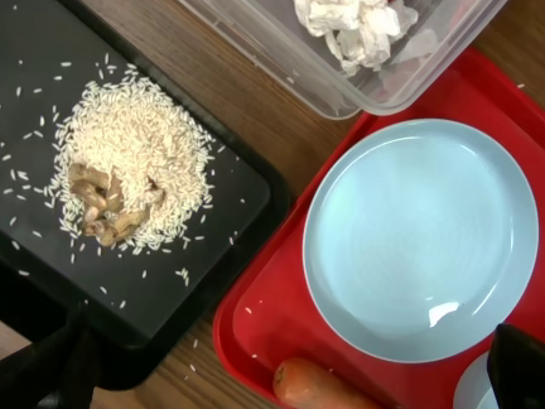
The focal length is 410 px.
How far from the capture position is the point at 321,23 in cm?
26.7

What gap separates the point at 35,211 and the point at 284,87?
197 mm

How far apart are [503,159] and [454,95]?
6.1cm

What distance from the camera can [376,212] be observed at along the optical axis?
1.024ft

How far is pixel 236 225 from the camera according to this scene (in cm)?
30.8

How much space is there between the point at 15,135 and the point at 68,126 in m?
0.037

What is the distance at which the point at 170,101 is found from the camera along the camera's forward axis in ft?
0.956

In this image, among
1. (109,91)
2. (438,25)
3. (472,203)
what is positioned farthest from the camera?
(472,203)

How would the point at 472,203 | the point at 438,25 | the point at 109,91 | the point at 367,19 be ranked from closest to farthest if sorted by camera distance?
1. the point at 438,25
2. the point at 367,19
3. the point at 109,91
4. the point at 472,203

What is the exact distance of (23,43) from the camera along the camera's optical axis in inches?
11.09

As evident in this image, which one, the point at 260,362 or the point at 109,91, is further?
the point at 260,362

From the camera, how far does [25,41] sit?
282 mm

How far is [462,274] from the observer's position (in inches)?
12.80

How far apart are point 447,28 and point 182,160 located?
0.187 metres

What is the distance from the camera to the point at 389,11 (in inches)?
10.18

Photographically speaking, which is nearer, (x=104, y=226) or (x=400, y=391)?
(x=104, y=226)

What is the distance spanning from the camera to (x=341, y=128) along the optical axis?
30.6 cm

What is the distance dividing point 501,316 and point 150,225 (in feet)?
0.920

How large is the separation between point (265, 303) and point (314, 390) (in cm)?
7.2

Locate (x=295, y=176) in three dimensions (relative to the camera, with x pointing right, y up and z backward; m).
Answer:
(0.018, 0.021, -0.309)

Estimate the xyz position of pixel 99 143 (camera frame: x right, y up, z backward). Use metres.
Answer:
(-0.120, 0.043, -0.290)

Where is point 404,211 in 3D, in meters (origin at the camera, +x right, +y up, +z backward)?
(0.103, -0.005, -0.314)
